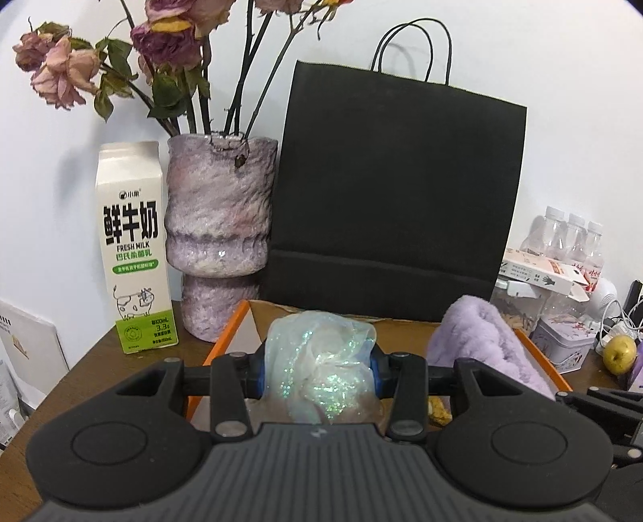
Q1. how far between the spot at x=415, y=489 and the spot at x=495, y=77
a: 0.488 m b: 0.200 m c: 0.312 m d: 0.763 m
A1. a: 0.488 m

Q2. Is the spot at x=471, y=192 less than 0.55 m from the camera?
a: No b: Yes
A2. b: Yes

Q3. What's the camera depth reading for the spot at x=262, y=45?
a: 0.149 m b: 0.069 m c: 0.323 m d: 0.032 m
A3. c: 0.323 m

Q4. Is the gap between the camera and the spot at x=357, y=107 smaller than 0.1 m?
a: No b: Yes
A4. a: No

